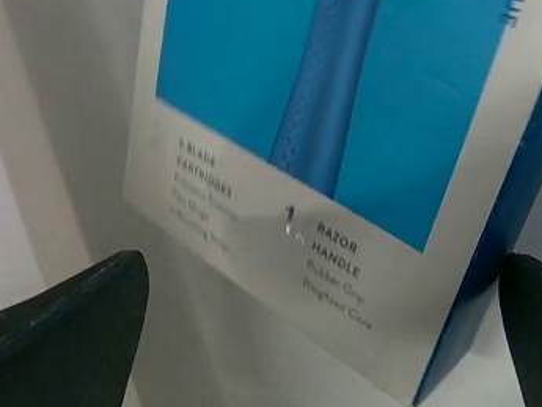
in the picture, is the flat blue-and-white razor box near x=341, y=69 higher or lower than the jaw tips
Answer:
higher
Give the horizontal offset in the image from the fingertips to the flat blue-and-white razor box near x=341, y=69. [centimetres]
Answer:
0.7 cm right
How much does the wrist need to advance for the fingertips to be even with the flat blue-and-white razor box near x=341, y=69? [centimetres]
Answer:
around 1.8 cm
